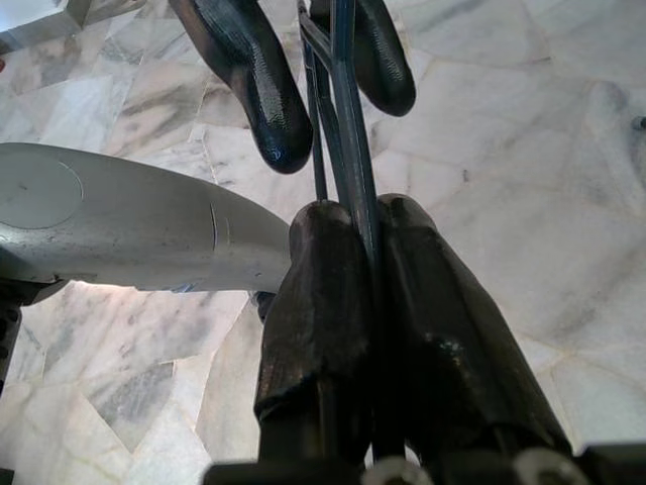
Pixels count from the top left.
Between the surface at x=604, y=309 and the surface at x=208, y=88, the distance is 47.3 inches.
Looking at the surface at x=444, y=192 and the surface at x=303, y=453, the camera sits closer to the surface at x=303, y=453.
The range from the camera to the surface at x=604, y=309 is 28.3 inches.
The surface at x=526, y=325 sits 29.2 inches from the camera.
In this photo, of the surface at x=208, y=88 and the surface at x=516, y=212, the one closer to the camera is the surface at x=516, y=212.
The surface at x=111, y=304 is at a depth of 39.8 inches.
